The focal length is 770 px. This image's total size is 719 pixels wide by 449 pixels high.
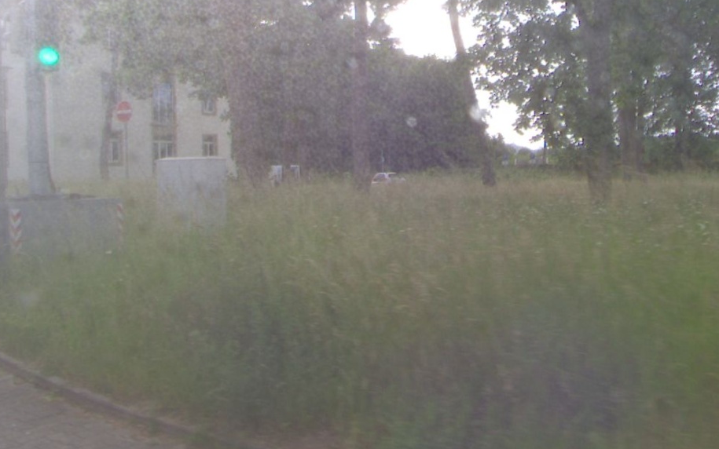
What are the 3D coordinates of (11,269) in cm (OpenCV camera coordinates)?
(-334, 41, 776)

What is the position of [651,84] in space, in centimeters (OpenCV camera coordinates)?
(745, -341, 1894)

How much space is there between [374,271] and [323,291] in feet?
1.33

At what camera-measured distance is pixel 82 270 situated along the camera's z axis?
6.93 meters

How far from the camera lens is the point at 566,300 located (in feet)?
14.0

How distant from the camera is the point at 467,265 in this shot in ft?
14.5

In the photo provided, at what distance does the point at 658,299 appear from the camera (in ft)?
12.5

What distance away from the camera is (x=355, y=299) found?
511 cm

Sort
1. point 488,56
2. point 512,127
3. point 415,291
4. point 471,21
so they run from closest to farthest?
point 415,291 < point 488,56 < point 512,127 < point 471,21

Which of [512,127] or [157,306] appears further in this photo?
[512,127]

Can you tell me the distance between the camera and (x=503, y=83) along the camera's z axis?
1989cm

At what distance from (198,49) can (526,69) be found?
8.33 metres

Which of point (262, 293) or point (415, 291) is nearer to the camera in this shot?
point (415, 291)

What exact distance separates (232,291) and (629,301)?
2.35 m

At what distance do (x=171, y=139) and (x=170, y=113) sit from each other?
1.72 metres

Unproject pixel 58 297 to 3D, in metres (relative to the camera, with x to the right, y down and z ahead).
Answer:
(-2.48, 0.57, 6.66)

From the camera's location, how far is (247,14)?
52.7 ft

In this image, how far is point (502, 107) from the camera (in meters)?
18.4

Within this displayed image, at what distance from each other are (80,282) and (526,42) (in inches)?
544

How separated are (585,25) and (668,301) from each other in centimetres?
1571

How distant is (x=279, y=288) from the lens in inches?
181

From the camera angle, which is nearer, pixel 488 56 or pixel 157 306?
pixel 157 306

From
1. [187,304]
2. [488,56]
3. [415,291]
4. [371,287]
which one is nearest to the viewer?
[415,291]
